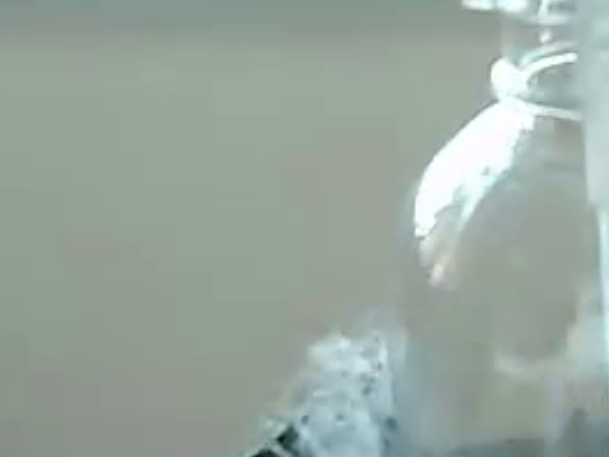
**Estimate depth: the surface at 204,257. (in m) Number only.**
0.475

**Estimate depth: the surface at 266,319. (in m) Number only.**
0.486

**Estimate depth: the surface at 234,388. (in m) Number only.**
0.492

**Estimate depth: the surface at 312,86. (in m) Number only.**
0.462

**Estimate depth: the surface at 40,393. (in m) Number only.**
0.480

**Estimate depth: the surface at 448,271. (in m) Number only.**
0.105

